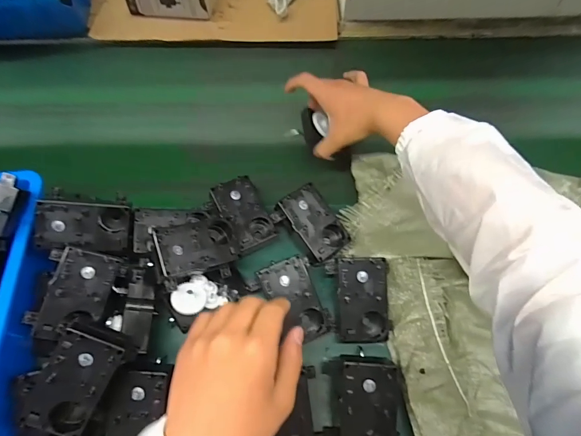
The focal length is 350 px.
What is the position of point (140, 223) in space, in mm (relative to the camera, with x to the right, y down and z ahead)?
(-191, 7, 449)

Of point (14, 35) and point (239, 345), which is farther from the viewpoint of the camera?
point (14, 35)

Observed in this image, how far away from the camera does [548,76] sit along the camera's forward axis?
0.88m

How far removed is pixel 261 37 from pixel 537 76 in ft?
2.25

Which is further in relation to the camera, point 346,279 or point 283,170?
point 283,170

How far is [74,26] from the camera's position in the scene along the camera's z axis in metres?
0.74

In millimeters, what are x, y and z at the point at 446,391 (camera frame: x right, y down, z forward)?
(171, 189, 391)

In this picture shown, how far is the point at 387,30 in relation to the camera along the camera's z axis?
0.75m

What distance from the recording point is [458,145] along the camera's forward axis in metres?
0.34

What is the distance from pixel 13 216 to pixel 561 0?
41.77 inches

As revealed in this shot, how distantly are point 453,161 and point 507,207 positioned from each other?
65 mm

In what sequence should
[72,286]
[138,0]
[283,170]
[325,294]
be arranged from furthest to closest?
[138,0] > [283,170] > [325,294] > [72,286]

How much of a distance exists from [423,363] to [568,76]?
871 millimetres

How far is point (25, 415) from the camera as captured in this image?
13.22 inches

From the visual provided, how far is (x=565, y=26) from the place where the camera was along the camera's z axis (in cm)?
78.4

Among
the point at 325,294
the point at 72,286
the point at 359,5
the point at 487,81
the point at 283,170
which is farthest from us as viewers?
the point at 359,5

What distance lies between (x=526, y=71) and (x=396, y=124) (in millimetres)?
679

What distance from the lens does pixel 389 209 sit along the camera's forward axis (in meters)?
0.52

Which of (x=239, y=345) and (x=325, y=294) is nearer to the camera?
(x=239, y=345)

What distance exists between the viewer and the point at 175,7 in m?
0.75

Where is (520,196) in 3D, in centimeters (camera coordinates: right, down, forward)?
(18.8, -1.8, 29.2)

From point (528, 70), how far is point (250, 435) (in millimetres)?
1007

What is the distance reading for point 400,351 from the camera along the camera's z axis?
1.431ft
